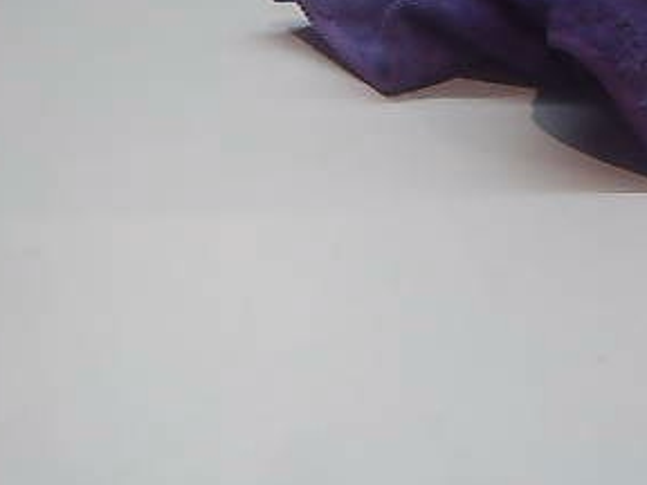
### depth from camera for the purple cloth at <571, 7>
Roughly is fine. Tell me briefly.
The distance between the lens and the purple cloth at <571, 7> is 36 centimetres.

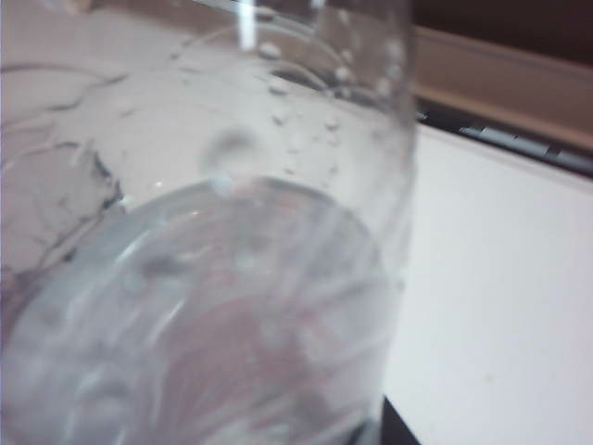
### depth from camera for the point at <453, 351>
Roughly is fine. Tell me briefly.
The distance between the lens and the point at <453, 351> is 21 centimetres.

